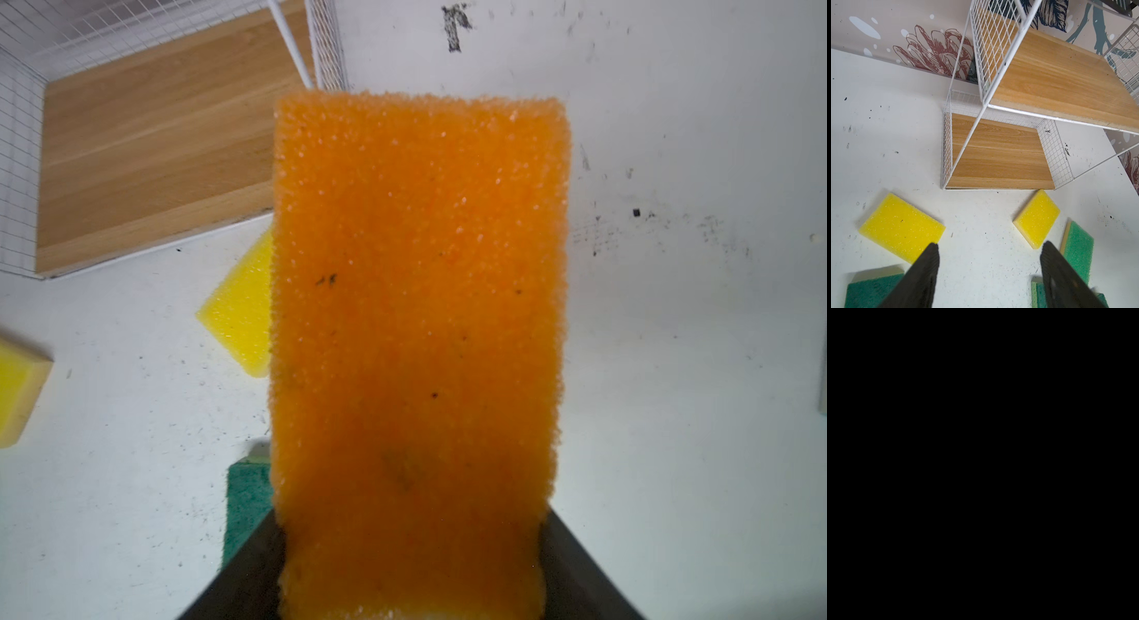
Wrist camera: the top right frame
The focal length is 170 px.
If I'm looking through this camera, how far away is the yellow sponge at (903, 227), in centimetres? Digits only. 29.0
Determine the additional camera distance of the surface at (869, 58) over the surface at (1008, 92). I need it in centimetres. Digits only. 26.8
distance from camera to the surface at (1088, 166), in centimetres? Digits only. 58.3
Going by depth from the camera, is the surface at (1016, 269) the nearer one relative to the surface at (1137, 132)? Reply YES or NO. NO
What's the distance to the surface at (966, 69) from the camera position, in centimetres? Digits only. 56.2
How far away from the viewer does the surface at (921, 163) sit, in centimetres? Digits only. 37.6
